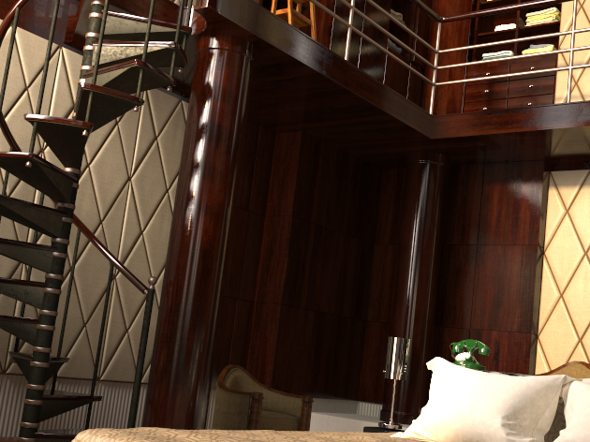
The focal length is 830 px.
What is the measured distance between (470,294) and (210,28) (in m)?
2.83

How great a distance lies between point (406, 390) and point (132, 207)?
2.25m

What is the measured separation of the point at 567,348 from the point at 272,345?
1977mm

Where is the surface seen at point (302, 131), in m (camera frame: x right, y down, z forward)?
(0.06, -0.63, 5.82)

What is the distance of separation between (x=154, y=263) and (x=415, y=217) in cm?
192

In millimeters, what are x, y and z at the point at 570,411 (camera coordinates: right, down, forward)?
(884, 611, 2625)

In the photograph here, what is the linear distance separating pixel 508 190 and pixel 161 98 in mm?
2525

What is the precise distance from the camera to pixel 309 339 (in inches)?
230

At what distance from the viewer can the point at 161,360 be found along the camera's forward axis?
4027 millimetres

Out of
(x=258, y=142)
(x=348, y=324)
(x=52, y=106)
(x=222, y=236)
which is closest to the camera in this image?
(x=222, y=236)

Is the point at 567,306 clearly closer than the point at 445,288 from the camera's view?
Yes

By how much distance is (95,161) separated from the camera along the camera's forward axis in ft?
15.5

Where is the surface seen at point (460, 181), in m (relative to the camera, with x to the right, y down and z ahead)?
(1.23, -0.30, 6.16)

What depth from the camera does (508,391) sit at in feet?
8.74

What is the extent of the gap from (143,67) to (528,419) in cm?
222

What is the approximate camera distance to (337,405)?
6.13 meters

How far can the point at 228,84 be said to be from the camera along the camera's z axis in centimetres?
424

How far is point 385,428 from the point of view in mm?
3605

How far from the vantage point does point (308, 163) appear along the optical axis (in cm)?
587

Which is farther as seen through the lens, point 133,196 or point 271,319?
point 271,319

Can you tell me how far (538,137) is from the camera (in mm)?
5290

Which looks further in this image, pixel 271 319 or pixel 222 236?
pixel 271 319

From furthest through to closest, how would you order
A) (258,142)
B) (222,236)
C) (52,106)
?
(258,142) → (52,106) → (222,236)
